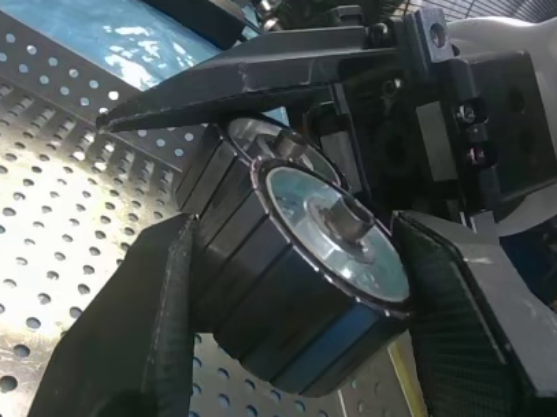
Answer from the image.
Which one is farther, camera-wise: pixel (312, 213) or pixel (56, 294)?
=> pixel (56, 294)
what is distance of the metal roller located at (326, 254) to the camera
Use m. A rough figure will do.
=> approx. 0.09 m
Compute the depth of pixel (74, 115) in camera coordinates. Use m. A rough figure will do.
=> approx. 0.34 m
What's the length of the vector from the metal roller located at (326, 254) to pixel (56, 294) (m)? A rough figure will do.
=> approx. 0.17 m
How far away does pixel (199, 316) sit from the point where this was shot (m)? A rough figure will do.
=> approx. 0.09 m
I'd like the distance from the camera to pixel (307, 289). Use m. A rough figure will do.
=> approx. 0.08 m
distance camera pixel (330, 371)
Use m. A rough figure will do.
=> approx. 0.09 m
